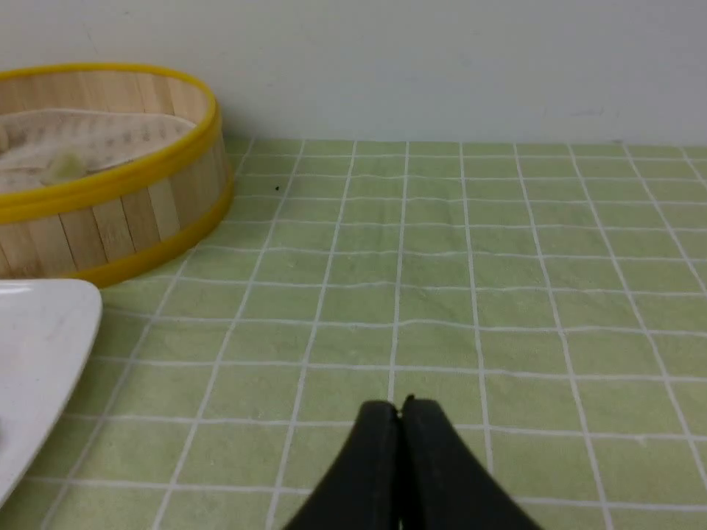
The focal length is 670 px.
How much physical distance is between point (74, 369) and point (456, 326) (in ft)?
0.67

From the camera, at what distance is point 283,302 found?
0.41 meters

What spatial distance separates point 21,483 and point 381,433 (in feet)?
0.87

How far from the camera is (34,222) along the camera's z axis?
395 mm

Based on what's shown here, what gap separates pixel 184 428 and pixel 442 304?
0.17 m

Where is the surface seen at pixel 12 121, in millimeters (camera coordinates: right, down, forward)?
(-289, -122, 584)

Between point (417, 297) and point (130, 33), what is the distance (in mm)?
367

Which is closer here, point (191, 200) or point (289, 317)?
point (289, 317)

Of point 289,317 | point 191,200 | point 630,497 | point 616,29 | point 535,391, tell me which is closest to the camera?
point 630,497

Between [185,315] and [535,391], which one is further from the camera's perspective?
[185,315]

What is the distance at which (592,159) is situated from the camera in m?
0.57

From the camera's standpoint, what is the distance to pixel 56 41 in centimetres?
60.5

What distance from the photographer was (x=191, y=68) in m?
0.60

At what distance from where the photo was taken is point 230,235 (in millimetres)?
479

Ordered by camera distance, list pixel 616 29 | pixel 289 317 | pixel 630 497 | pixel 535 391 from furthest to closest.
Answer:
pixel 616 29
pixel 289 317
pixel 535 391
pixel 630 497

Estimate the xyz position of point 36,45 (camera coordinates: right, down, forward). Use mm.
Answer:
(-280, -195, 609)

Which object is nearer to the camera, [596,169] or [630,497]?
[630,497]

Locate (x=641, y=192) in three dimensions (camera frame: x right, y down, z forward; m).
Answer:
(0.225, -0.057, 0.517)

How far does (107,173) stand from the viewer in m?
0.41

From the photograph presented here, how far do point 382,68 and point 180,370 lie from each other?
0.34m

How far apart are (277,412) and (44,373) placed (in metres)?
0.13

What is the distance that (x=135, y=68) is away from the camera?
58.7cm

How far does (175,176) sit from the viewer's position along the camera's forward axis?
0.44 meters
